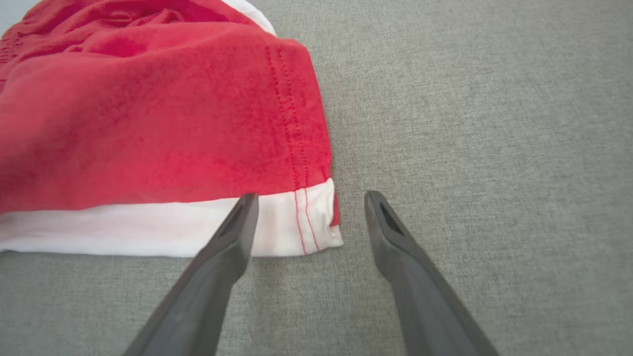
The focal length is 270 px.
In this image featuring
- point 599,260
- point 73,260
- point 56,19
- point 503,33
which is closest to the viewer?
point 599,260

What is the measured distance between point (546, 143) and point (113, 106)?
0.184m

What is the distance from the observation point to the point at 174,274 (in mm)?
117

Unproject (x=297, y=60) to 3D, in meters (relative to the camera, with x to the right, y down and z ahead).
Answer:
(-0.008, -0.051, 0.118)

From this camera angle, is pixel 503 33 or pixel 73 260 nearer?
pixel 73 260

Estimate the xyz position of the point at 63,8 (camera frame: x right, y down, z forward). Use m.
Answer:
(-0.204, -0.137, 0.212)

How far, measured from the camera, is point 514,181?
10.6 centimetres

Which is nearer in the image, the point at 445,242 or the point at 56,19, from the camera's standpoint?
the point at 445,242

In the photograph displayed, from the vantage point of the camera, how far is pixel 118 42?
128 mm

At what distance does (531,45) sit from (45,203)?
0.271m

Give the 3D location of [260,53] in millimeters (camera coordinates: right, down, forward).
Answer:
(-23, -51, 113)

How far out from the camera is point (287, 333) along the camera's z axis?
96 mm

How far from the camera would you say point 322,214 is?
114 millimetres

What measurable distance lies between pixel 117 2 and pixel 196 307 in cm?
25.3

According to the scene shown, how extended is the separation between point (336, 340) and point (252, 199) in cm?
6.1

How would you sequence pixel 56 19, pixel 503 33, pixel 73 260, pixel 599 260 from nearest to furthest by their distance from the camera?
pixel 599 260 < pixel 73 260 < pixel 503 33 < pixel 56 19

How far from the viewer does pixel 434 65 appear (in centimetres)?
14.9

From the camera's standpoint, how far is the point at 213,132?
12.1cm

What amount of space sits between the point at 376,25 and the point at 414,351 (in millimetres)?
186

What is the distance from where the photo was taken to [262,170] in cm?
12.4

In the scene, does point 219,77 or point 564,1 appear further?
point 564,1

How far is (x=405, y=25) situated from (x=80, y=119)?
0.184 m

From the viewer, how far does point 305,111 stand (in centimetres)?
12.0
